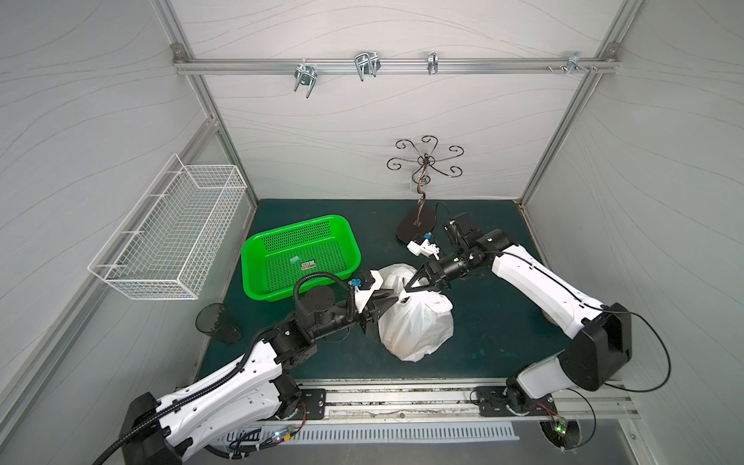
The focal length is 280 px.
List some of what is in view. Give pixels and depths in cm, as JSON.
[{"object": "bronze scroll hanger stand", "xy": [417, 224], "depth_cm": 113.1}]
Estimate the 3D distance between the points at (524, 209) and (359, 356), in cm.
95.9
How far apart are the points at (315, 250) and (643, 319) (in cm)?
91.1
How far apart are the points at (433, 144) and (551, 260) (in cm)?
65.4
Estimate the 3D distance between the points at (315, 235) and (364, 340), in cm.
42.6
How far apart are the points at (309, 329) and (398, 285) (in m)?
0.262
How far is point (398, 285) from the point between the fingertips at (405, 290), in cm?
3.4
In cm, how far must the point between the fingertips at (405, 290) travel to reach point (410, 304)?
3.7
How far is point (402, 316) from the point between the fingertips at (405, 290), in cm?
6.2
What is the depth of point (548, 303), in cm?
48.7
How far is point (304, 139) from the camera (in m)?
1.031
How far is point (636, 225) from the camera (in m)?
0.737
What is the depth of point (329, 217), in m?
1.057
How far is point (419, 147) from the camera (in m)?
0.958
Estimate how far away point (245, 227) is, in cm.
119.5
